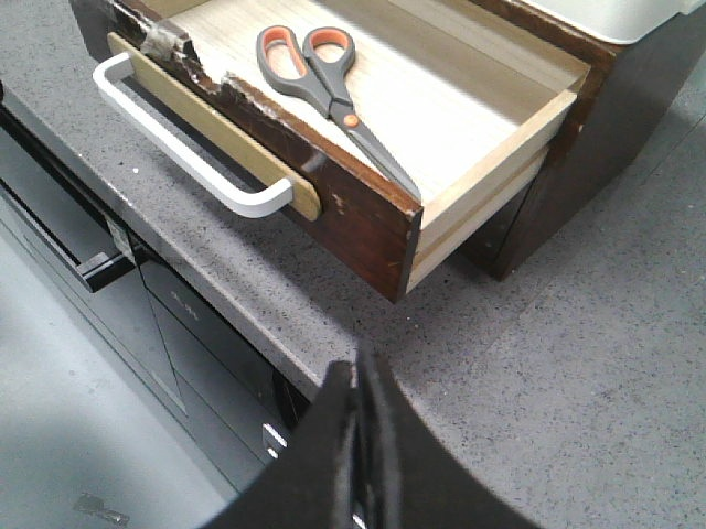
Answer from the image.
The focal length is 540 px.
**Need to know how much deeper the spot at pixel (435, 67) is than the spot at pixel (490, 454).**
5.7cm.

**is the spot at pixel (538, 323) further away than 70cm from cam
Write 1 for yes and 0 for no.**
0

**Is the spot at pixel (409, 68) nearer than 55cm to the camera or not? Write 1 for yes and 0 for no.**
1

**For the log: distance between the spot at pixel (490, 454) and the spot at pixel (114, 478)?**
101.4cm.

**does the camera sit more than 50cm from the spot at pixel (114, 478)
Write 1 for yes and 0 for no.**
1

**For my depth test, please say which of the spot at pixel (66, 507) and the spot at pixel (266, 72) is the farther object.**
The spot at pixel (66, 507).

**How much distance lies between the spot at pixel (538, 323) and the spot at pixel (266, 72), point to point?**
28.3cm.

